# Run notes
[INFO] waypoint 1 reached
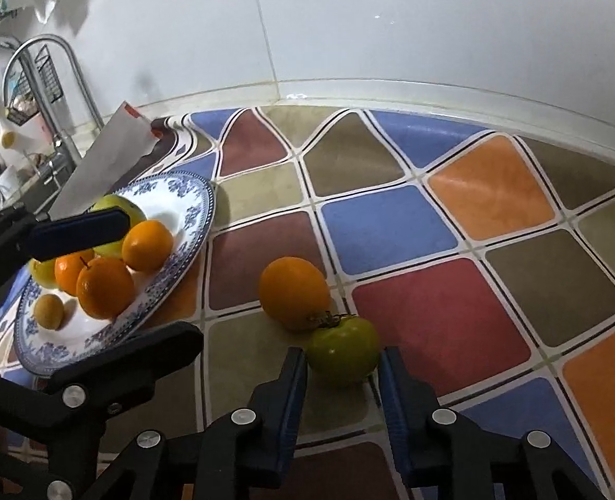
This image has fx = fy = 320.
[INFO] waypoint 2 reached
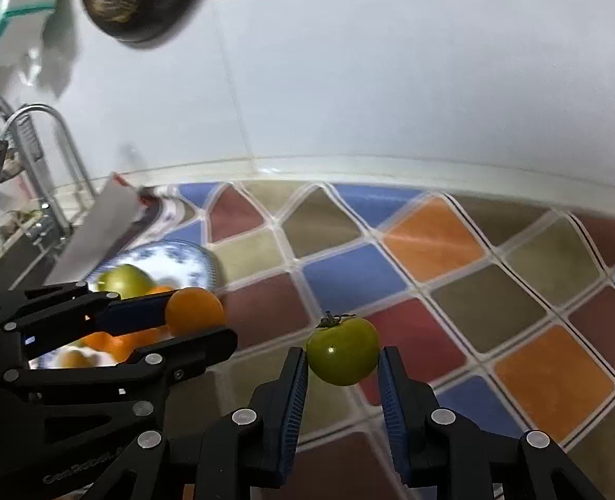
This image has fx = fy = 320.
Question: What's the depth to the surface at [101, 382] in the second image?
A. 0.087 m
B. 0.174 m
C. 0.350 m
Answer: A

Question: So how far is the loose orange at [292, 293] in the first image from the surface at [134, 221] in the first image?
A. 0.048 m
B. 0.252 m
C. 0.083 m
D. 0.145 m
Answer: D

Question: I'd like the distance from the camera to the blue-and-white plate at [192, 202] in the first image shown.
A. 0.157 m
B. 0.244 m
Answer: B

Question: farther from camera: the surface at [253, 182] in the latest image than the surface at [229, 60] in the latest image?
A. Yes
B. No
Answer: A

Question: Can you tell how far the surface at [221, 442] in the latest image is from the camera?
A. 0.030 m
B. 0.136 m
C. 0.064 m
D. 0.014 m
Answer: C

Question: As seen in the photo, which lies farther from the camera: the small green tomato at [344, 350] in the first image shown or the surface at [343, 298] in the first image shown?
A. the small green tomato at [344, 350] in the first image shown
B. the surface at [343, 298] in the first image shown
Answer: B

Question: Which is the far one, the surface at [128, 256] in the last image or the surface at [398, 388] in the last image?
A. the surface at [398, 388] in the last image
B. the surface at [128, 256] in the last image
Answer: B

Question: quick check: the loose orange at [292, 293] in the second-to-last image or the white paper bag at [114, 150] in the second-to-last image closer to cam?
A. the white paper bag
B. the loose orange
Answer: B

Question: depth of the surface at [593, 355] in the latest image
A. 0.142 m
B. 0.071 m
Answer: A

